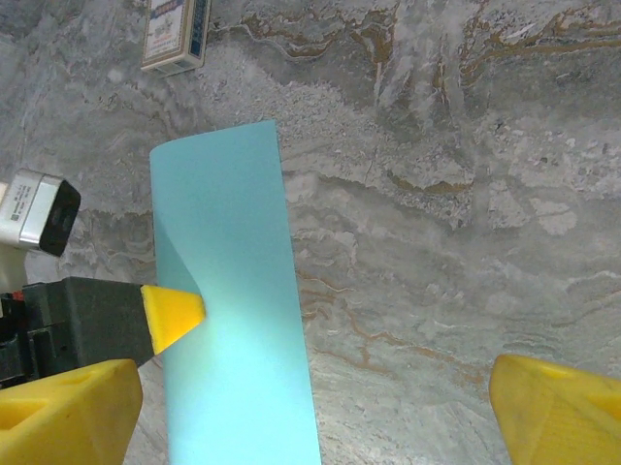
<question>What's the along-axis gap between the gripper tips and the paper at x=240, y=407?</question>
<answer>8.8 cm</answer>
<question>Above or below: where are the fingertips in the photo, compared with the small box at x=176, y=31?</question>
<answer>below</answer>
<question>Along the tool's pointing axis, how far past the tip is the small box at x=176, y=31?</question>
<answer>24.2 cm</answer>
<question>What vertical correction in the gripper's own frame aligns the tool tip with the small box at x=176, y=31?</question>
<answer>up: 8.8 cm</answer>
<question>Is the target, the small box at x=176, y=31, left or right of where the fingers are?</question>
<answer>left</answer>
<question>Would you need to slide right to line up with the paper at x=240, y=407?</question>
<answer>no</answer>
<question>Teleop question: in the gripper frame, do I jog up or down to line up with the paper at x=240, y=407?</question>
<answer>down</answer>
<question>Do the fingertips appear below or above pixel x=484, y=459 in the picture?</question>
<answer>above</answer>
